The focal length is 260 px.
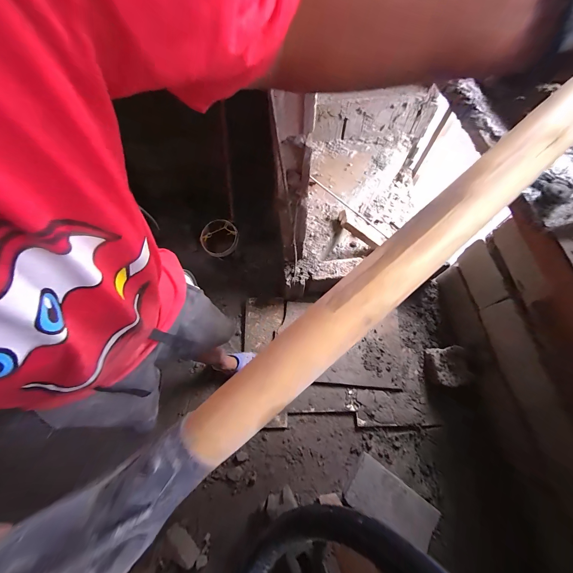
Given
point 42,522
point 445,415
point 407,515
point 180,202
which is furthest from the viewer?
point 180,202

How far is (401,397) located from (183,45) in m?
1.372

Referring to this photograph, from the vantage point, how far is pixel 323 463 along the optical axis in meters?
1.112

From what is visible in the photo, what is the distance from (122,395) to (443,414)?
1.259 meters

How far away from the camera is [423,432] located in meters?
1.143

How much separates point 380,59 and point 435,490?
1427 millimetres

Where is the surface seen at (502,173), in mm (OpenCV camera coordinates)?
(139, -73, 166)

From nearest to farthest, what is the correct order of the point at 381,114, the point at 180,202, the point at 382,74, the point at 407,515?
the point at 382,74 < the point at 407,515 < the point at 381,114 < the point at 180,202

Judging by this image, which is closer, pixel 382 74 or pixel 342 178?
pixel 382 74

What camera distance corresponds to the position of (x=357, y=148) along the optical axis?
1487 millimetres

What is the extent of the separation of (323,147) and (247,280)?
34.35 inches

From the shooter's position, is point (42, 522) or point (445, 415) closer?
point (42, 522)

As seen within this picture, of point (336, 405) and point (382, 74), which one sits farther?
point (336, 405)

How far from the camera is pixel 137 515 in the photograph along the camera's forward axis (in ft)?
0.470

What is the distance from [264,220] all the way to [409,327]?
1.018 m

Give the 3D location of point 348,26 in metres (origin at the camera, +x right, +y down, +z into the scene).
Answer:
(0.055, -0.231, 0.229)

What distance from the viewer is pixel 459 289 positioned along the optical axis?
1294mm

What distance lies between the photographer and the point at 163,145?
4.651ft

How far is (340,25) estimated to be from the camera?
23.0 cm

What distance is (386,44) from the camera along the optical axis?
0.230 m

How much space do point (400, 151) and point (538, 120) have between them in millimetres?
1563

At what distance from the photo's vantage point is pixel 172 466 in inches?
5.86

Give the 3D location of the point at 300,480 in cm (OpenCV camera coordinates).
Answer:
(6.1, 82.2, 109.4)
